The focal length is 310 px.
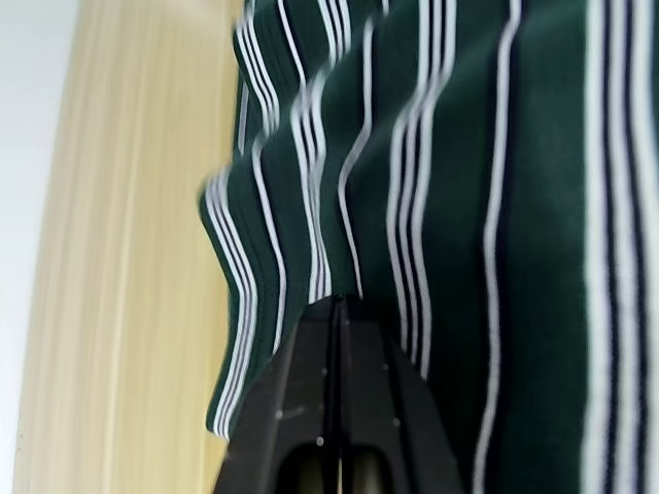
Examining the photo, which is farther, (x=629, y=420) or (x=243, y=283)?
(x=243, y=283)

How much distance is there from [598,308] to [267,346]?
0.106 metres

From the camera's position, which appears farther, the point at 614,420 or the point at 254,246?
the point at 254,246

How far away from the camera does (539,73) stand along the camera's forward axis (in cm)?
6.1

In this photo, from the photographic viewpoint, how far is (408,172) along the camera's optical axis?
7.8cm

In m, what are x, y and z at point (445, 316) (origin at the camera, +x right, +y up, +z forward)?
(0.027, -0.012, 0.076)

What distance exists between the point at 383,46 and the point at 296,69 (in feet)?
0.159

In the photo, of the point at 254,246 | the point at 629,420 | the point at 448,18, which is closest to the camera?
the point at 629,420

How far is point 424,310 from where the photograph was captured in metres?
0.081

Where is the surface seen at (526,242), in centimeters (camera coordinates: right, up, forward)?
(3.8, 0.5, 6.2)

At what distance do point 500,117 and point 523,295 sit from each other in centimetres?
3.7

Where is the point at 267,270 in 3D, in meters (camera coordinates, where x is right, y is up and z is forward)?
(-0.028, -0.001, 0.131)

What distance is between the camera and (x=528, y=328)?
0.065 meters

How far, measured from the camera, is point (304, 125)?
114 mm

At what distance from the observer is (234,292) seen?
14.7cm

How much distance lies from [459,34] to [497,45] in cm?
1.3

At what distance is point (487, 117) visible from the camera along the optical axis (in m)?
0.066

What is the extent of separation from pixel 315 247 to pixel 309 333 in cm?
4.4

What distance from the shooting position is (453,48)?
0.073 metres

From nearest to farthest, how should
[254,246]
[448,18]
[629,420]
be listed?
[629,420], [448,18], [254,246]

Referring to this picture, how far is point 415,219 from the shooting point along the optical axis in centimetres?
7.7

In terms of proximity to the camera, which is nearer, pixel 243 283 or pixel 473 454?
pixel 473 454

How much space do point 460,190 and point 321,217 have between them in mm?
50
